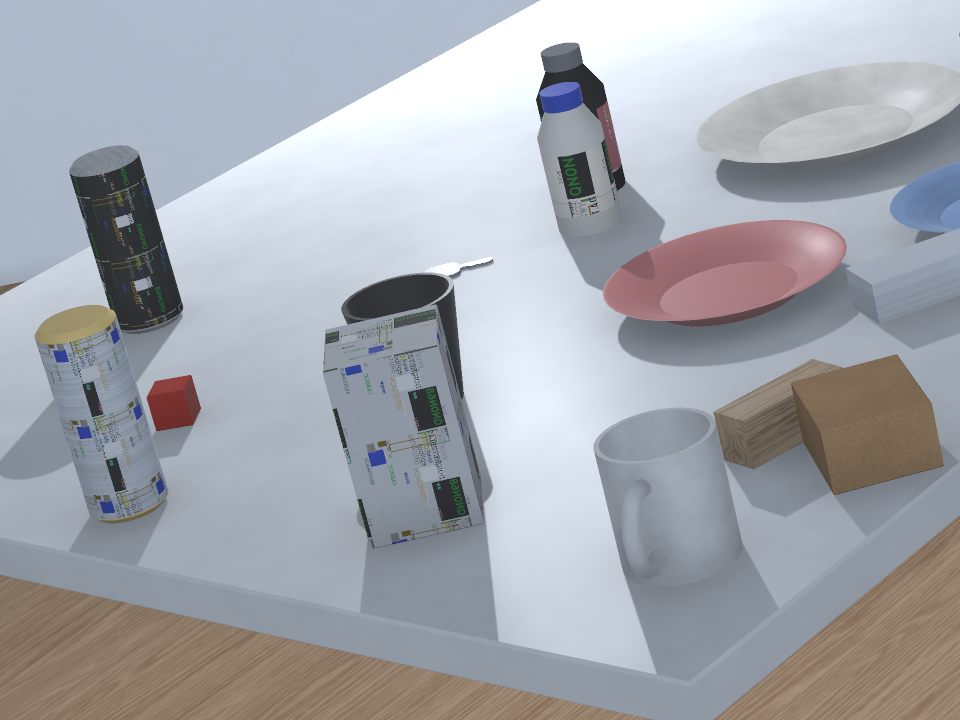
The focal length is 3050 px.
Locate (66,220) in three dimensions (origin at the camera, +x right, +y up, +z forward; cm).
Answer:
(-73.7, 24.9, 543.4)

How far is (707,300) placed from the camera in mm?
2065

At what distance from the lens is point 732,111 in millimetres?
2375

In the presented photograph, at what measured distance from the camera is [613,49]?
2.672 meters

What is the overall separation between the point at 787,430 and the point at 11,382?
26.77 inches

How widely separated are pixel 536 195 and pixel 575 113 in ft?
0.481

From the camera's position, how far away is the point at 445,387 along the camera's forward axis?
1794mm

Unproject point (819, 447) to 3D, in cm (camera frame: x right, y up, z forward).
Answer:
(19.6, -5.1, 176.0)

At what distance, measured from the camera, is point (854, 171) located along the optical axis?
2.243 m

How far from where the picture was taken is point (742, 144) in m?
2.331

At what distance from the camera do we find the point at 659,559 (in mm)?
1679

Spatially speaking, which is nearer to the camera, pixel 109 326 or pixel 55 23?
pixel 109 326

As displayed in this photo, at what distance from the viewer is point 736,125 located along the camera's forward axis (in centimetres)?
235.9

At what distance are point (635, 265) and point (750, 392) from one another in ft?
0.992

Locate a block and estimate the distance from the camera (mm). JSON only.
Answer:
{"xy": [764, 419], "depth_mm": 1807}

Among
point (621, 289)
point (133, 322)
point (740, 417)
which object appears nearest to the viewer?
point (740, 417)

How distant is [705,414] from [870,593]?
198.2cm

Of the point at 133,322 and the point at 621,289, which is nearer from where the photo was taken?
the point at 621,289
